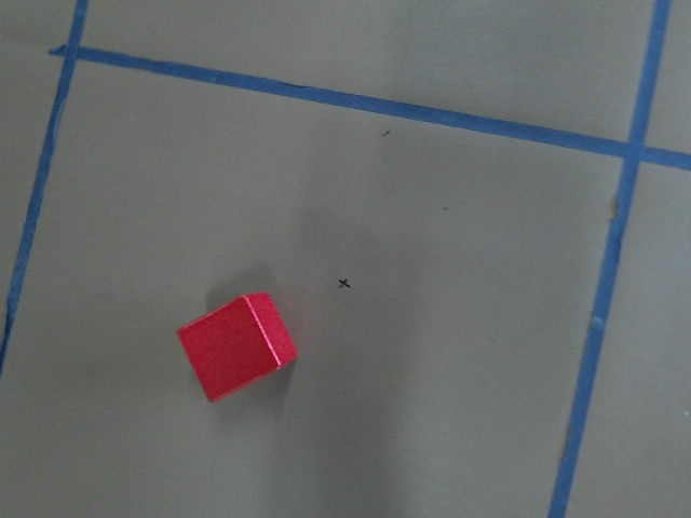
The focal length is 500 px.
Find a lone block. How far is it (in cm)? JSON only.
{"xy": [235, 348], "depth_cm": 29.5}
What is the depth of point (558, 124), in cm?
32.8
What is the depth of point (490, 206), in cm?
33.1
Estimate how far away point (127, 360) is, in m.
0.356
